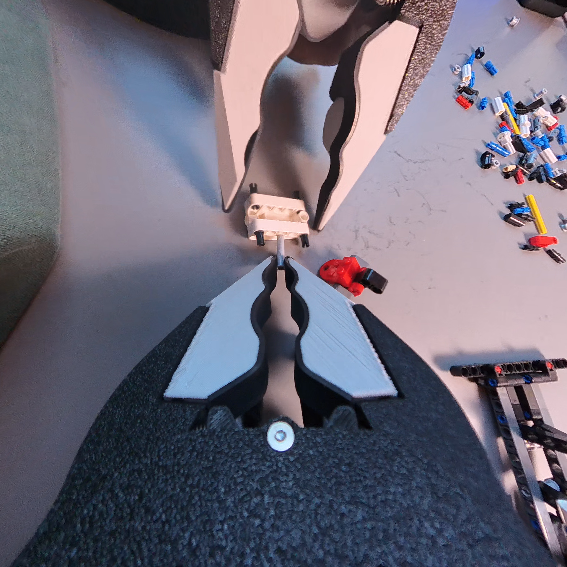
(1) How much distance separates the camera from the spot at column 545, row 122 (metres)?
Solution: I'd say 0.263 m.
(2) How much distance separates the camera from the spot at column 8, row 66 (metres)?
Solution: I'd say 0.119 m.
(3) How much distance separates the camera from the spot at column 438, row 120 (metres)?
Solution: I'd say 0.226 m.
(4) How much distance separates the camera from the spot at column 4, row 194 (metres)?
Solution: I'd say 0.104 m.
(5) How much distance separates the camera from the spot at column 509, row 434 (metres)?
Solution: I'd say 0.159 m.
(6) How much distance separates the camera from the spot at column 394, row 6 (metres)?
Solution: I'd say 0.104 m.
